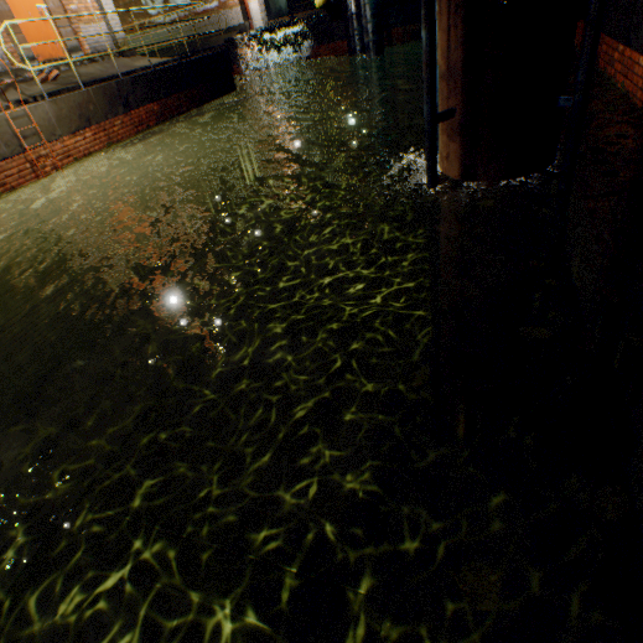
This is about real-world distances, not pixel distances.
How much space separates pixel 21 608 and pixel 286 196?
13.3m

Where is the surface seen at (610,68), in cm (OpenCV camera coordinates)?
(399, -351, 548)

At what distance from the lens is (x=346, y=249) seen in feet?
38.7

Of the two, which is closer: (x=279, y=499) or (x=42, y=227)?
(x=279, y=499)

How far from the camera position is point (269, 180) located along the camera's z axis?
15744 mm

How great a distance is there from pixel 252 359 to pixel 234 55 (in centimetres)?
1573

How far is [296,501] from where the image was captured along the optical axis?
5941 millimetres

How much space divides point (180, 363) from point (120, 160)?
208 inches

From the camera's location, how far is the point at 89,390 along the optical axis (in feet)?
26.2

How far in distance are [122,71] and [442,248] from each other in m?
11.3

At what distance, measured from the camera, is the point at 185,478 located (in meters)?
6.57

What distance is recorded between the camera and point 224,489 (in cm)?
627

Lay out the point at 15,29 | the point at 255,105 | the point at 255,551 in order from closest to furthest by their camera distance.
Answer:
the point at 255,551 < the point at 15,29 < the point at 255,105

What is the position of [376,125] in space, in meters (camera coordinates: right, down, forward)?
(2.07, -7.48, 14.98)

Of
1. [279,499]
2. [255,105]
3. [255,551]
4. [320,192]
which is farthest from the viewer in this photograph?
[255,105]

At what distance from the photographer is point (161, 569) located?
541 cm

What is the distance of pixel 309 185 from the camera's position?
15.9m

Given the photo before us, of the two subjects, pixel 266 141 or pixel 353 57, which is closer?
pixel 353 57

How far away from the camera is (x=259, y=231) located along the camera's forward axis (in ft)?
43.0

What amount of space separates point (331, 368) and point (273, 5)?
2193 cm

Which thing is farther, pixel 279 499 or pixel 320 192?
pixel 320 192

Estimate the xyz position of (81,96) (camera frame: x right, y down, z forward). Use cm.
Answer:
(-522, -490, 839)

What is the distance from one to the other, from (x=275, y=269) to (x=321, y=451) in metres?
6.14
